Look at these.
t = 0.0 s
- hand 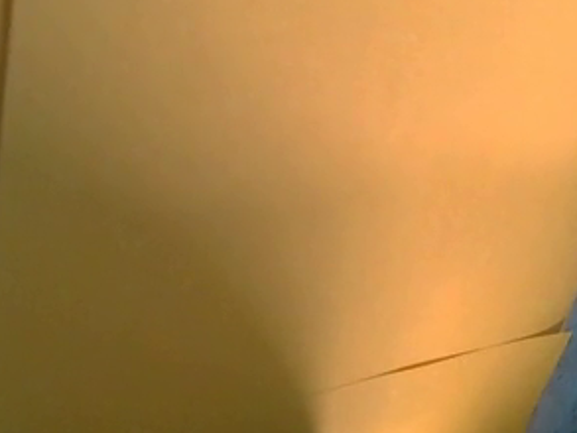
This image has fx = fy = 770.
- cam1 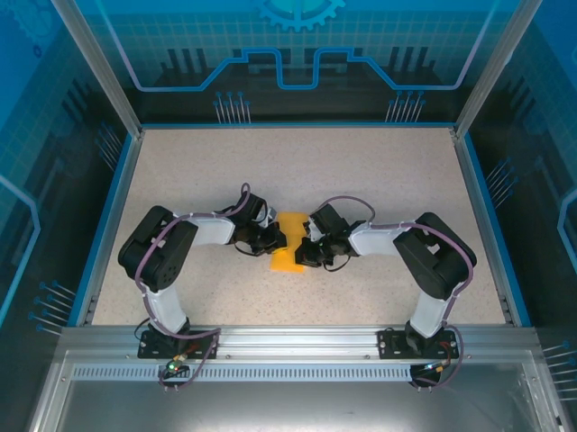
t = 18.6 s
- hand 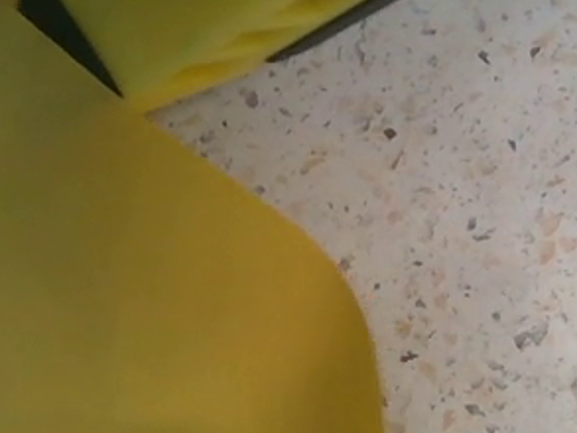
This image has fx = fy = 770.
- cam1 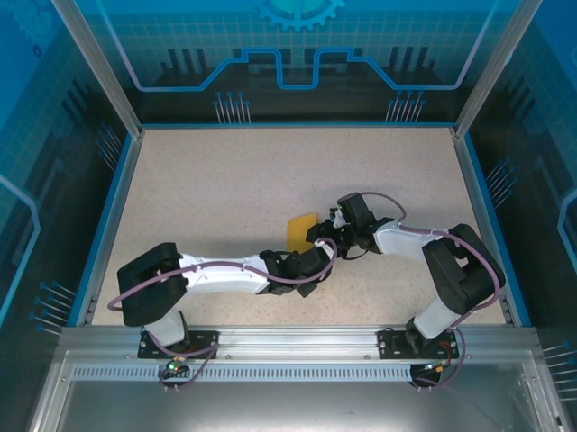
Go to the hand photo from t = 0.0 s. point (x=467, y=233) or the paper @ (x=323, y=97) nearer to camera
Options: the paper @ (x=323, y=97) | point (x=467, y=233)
the paper @ (x=323, y=97)
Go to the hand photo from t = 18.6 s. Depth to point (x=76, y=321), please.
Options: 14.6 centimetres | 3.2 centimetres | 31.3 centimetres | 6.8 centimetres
14.6 centimetres
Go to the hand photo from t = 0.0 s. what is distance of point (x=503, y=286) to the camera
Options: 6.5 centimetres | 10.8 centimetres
10.8 centimetres
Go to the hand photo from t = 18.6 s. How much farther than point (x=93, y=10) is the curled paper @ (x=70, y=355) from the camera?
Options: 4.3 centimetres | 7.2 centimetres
4.3 centimetres
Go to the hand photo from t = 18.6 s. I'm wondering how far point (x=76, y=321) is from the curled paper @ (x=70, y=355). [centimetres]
0.6 centimetres.
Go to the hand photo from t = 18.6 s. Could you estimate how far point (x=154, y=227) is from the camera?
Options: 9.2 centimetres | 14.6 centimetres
14.6 centimetres
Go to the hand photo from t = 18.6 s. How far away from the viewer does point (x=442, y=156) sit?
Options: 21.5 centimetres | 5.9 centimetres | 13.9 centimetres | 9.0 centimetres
13.9 centimetres
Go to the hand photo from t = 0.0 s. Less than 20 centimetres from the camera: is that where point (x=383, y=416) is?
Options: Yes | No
Yes
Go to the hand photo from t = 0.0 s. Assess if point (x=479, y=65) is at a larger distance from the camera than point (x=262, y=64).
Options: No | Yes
Yes
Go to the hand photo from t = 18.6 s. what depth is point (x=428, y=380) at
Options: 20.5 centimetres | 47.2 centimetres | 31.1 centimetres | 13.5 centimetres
13.5 centimetres
